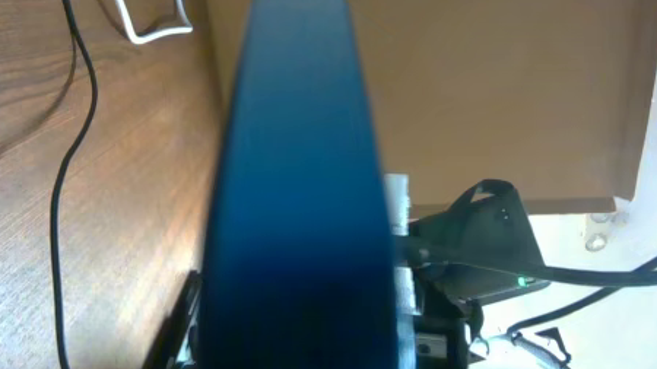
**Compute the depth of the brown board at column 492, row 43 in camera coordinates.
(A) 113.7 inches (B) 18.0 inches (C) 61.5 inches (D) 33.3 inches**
D

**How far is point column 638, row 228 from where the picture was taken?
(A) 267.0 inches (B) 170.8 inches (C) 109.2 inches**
C

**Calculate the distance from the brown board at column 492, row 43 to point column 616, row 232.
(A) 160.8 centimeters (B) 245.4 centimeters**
B

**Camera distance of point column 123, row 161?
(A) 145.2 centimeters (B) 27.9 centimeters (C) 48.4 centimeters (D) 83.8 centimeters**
C

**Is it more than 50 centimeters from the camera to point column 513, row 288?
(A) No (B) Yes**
A

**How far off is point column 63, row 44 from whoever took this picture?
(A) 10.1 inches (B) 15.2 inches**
B

